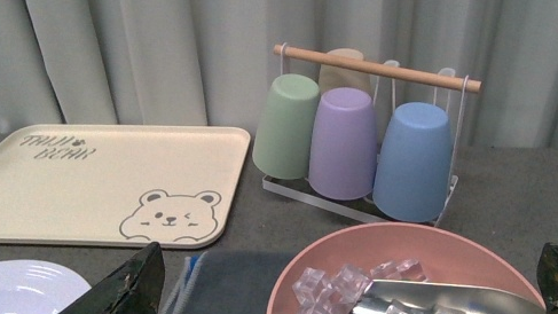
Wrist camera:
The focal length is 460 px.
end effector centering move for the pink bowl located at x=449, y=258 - 11.4 cm right, then 20.1 cm down
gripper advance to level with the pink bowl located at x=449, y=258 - 21.3 cm
